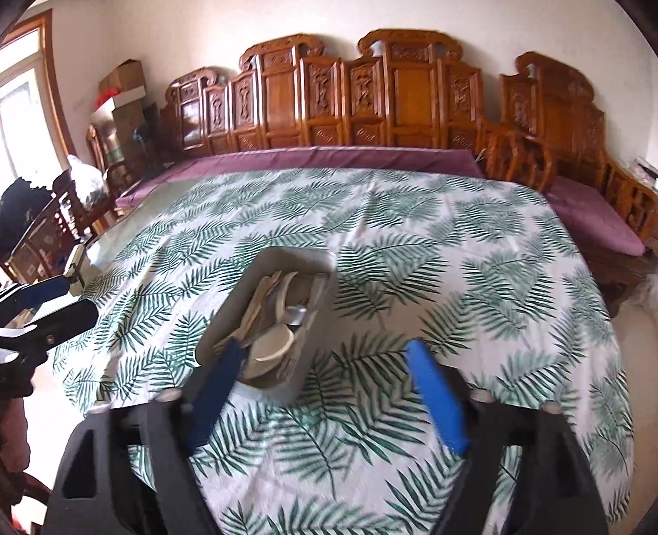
> Please identify which of the spot at pixel column 334, row 185 and the spot at pixel column 290, row 318 is nearest the camera.
spot at pixel column 290, row 318
> How much farther from the viewer is the spot at pixel column 372, row 114 than the spot at pixel column 265, row 439 in centimeters? Just the number.
91.8
> Relative to the camera, is the spot at pixel column 236, row 229 farther off than the spot at pixel column 388, row 104? (Y/N)
N
> Can you tell how far the spot at pixel column 310, row 111 is from the camera in centimeters? Just the number.
123.1
> What distance is there between the spot at pixel column 310, row 111 and the spot at pixel column 265, row 439 in centimeters? Just the number.
141.9
